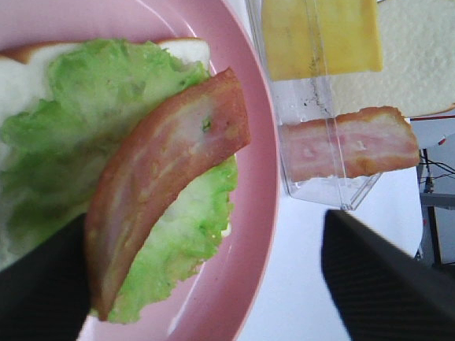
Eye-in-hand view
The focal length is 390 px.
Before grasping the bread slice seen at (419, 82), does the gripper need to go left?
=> No
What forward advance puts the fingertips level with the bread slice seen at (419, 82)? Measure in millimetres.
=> Around 211 millimetres
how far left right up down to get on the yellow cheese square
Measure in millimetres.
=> 74 millimetres to the right and 45 millimetres up
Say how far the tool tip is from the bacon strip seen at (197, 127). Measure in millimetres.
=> Around 54 millimetres
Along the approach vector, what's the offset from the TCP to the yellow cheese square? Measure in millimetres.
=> Around 153 millimetres
